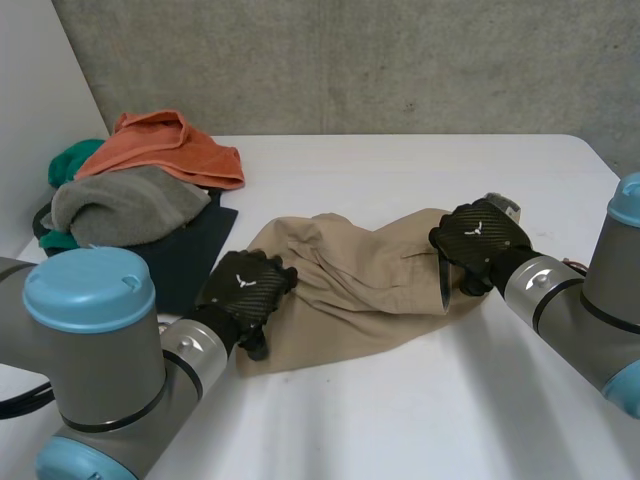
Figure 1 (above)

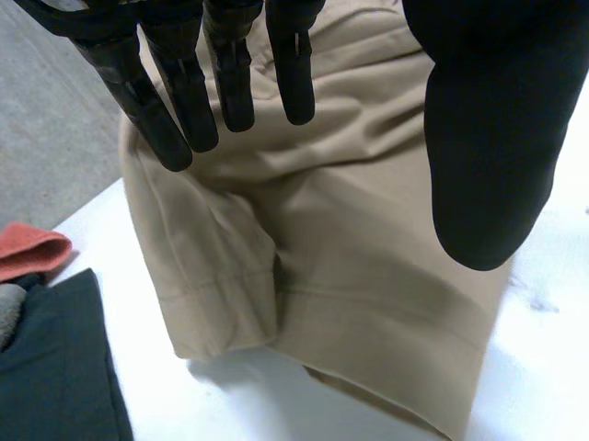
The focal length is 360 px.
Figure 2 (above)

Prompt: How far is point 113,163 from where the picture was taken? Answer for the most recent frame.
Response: 24.3 in.

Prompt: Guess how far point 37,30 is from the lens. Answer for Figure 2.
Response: 19.5 in.

